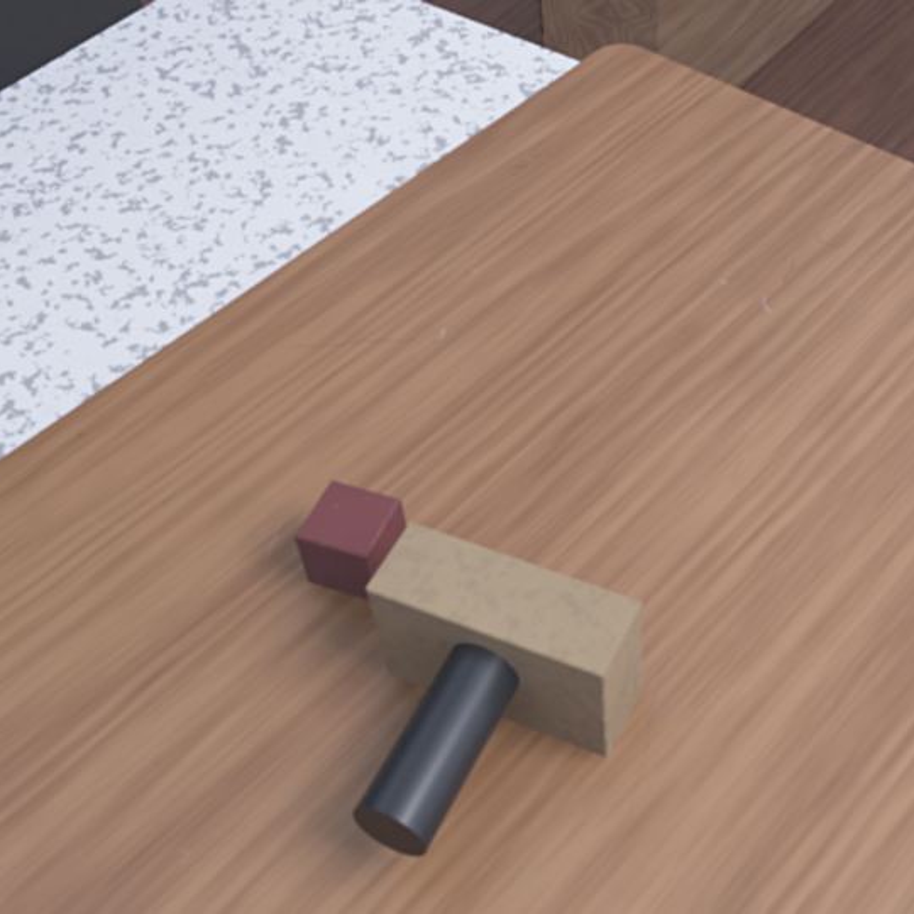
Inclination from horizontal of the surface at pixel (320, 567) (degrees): 90 deg
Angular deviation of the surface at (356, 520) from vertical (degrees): 90 deg
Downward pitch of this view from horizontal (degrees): 48 deg
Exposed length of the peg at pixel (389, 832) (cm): 5.1 centimeters
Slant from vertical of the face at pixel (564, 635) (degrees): 90 deg
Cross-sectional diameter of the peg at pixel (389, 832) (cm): 2.0 centimeters
